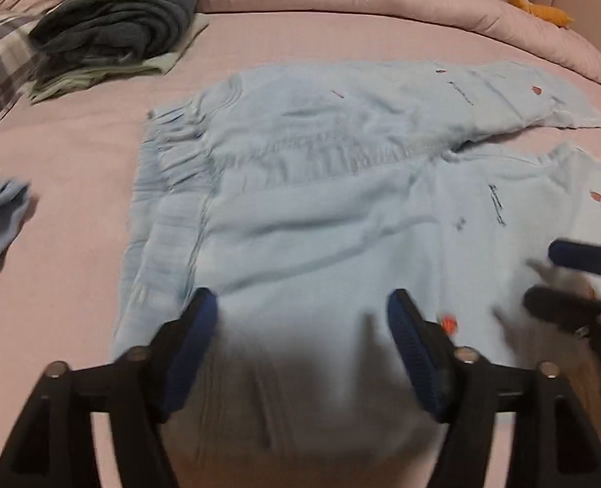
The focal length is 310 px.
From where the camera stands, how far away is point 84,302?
14.1 cm

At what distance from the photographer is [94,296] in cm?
14.4

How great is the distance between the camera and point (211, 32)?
33.3 cm

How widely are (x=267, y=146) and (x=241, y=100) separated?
2.38 inches

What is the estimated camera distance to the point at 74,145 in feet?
0.679

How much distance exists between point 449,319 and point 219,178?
0.154 metres

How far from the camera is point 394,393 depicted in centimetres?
12.5

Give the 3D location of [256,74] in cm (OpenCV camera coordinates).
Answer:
(-4.0, -15.0, 23.8)

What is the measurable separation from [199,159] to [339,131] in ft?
0.314

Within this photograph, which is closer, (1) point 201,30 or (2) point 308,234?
(2) point 308,234

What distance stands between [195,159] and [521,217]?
239mm

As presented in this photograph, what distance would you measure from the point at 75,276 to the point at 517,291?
274 millimetres

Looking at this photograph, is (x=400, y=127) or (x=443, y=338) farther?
(x=400, y=127)

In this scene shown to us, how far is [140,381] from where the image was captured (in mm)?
65

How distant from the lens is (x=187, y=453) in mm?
107

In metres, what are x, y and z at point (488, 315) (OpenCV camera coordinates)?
(0.107, 0.044, 0.147)

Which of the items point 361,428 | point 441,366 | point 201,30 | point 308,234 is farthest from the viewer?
point 201,30

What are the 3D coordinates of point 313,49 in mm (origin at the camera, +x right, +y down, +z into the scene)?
(14, -226, 301)

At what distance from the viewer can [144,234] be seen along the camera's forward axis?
0.163 metres

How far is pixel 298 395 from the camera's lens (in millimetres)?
124

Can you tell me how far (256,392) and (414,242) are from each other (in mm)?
119

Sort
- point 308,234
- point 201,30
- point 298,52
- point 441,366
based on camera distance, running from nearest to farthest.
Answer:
point 441,366, point 308,234, point 298,52, point 201,30
